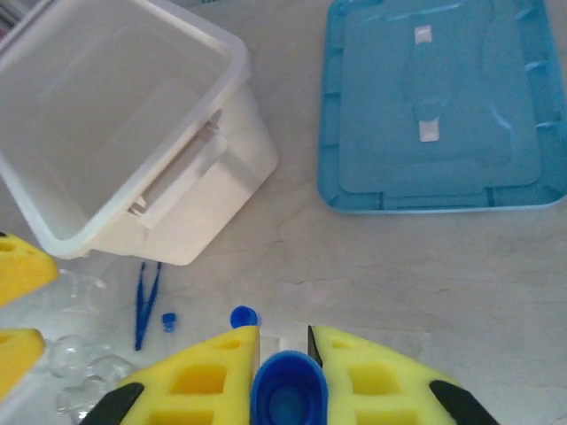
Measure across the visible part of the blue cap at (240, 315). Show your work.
Actual span ≈ 1.6 cm
Opposite edges: (230, 317), (257, 314)
Span in the image = √((257 - 230)² + (317 - 314)²) = 27 px
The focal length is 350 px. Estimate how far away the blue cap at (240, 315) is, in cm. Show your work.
Distance = focal length · actual span / span in the image = 350 · 1.6 / 27 = 20.7 cm
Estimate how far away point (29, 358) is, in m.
0.16
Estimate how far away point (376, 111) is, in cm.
41.3
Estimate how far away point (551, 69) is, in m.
0.35
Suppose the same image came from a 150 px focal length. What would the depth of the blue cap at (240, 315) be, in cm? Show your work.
Distance = focal length · actual span / span in the image = 150 · 1.6 / 27 = 8.9 cm
